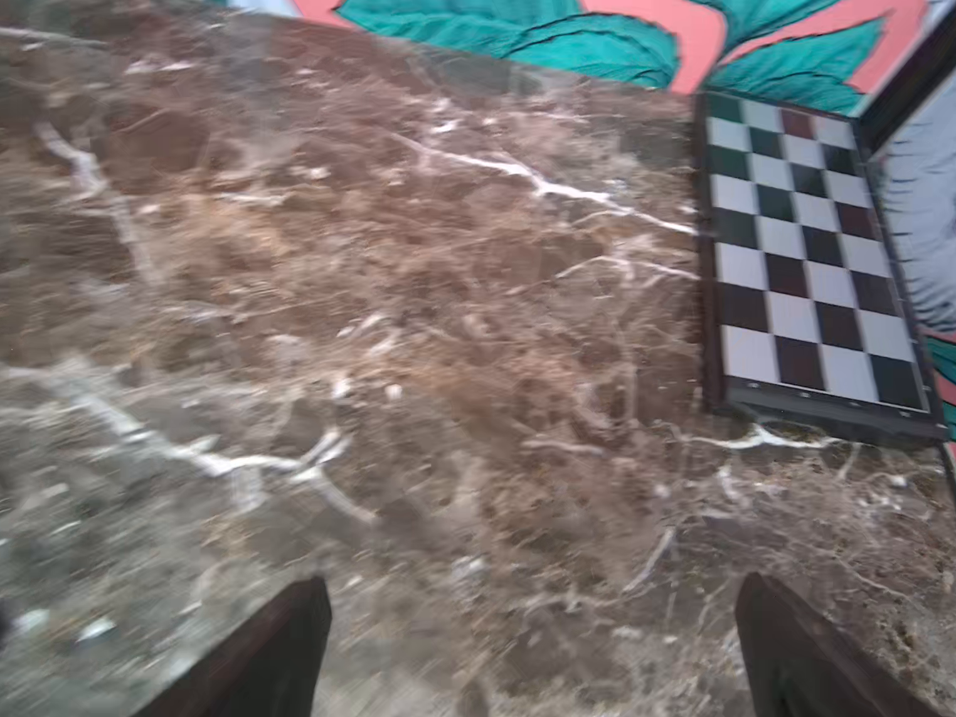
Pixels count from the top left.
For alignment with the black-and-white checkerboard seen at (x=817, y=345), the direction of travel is right.
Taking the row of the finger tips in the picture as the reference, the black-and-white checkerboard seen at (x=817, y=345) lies above it.
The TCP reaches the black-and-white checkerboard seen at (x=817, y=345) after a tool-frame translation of 18.0 cm to the right, 2.0 cm down and 17.9 cm forward.
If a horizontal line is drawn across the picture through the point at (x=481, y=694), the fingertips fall above it.
